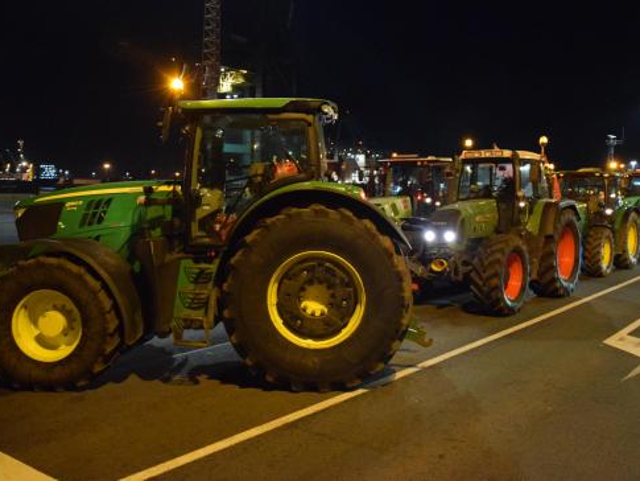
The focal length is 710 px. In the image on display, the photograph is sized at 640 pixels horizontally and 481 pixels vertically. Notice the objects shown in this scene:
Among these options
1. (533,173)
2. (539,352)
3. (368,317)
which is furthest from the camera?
(533,173)

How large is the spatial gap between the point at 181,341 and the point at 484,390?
274 centimetres

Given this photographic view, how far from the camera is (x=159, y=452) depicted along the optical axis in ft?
16.0

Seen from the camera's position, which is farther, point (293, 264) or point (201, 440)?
point (293, 264)

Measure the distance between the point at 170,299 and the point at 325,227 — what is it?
153 centimetres

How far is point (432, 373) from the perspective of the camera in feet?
22.5

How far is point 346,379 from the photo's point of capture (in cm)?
604

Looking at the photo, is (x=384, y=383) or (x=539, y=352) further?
(x=539, y=352)

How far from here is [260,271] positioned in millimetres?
6043

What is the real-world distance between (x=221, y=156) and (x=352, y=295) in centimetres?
178

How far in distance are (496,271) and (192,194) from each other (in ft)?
16.7

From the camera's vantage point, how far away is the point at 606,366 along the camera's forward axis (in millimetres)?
7242

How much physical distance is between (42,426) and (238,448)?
5.23 feet

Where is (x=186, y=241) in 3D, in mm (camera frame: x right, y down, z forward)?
(-1215, 6, 6493)

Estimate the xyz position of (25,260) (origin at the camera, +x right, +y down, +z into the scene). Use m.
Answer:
(-2.61, 0.18, 6.37)

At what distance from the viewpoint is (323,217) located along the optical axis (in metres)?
6.09

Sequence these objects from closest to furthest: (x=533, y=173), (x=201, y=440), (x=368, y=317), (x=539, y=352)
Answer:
1. (x=201, y=440)
2. (x=368, y=317)
3. (x=539, y=352)
4. (x=533, y=173)

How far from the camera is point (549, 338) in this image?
8.59m

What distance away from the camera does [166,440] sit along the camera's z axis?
510 centimetres

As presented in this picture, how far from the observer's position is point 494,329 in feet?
30.0

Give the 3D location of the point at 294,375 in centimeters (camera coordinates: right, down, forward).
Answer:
(-21, 116, 604)

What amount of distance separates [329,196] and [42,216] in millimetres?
2760

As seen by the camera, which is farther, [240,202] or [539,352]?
[539,352]
